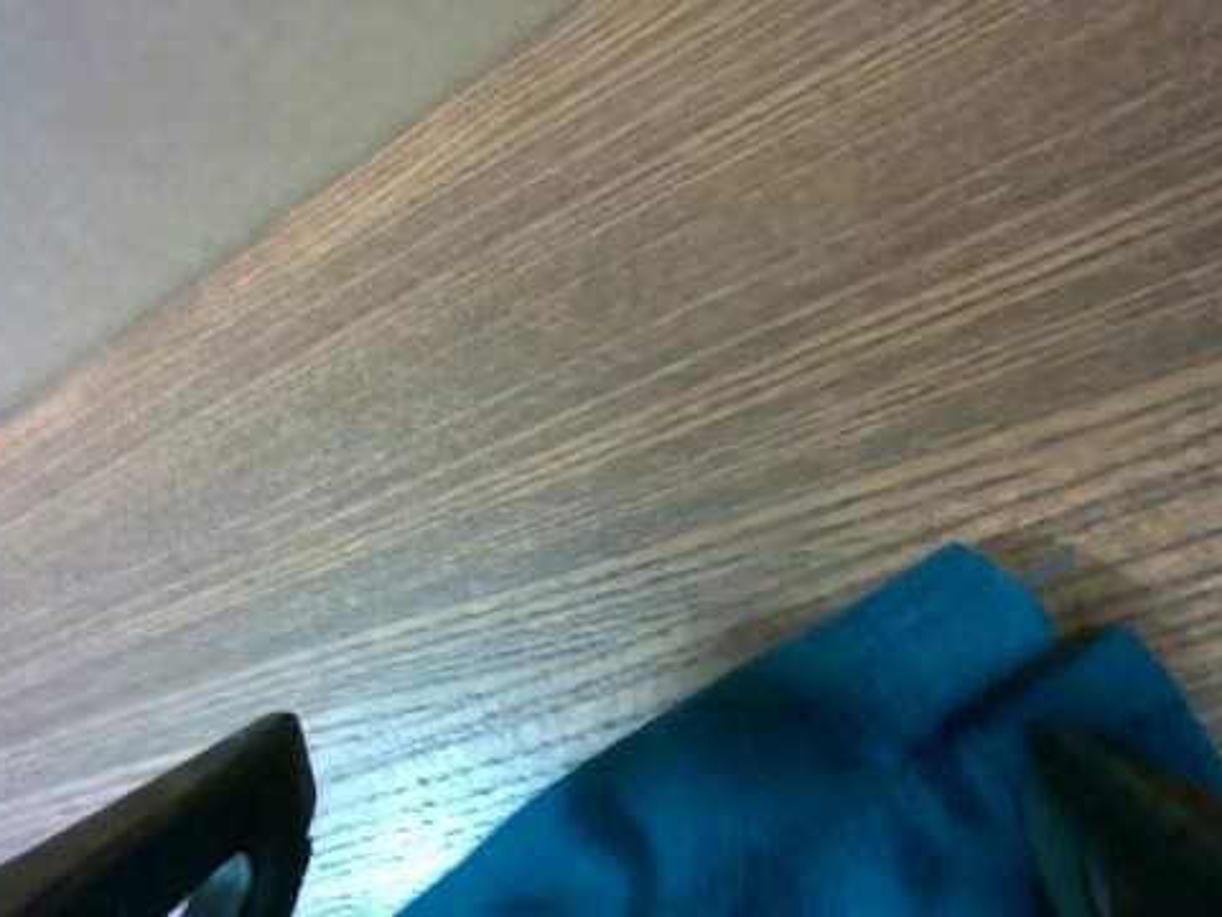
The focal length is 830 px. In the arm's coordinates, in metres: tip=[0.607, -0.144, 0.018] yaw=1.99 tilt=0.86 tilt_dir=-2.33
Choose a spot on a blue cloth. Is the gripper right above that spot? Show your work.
Blue cloth: at (813, 793)
Where the gripper would land: (750, 758)
Offset right in the picture ≈ 0.009 m
Offset up in the picture ≈ -0.004 m
Picture right, in the arm's axes = (cos(yaw), sin(yaw)) = (cos(1.99), sin(1.99)) = (-0.407, 0.913)
Picture up, in the arm's axes = (-sin(yaw), cos(yaw)) = (-0.913, -0.407)
Move = offset right · picture right + offset up · picture up = 0.009 · (-0.407, 0.913) + (-0.004) · (-0.913, -0.407) = (0.000, 0.010) m
Target = tip + move = (0.607, -0.144) + (0.000, 0.010) = (0.607, -0.134) m
Length of the move = √(0.000² + 0.010²) = 0.010 m
Lined up (within 0.02 m)? 0.010 < 0.02, so yes
